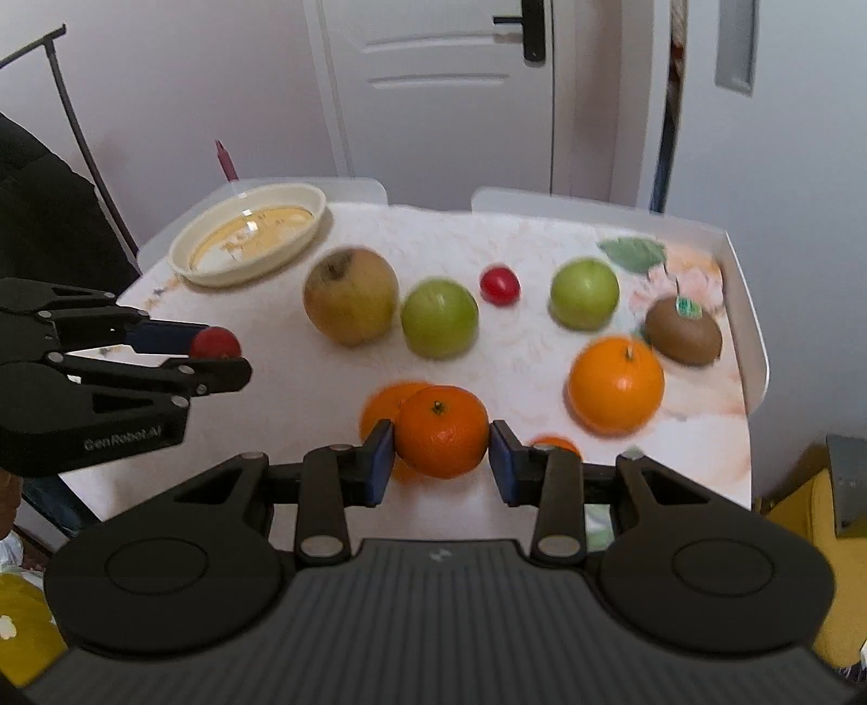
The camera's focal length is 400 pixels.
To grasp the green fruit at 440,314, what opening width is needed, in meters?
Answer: About 0.052 m.
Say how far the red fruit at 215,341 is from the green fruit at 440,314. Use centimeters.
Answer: About 13.9 cm.
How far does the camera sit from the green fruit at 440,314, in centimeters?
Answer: About 26.0 cm.
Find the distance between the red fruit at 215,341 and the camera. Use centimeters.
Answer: About 18.4 cm.
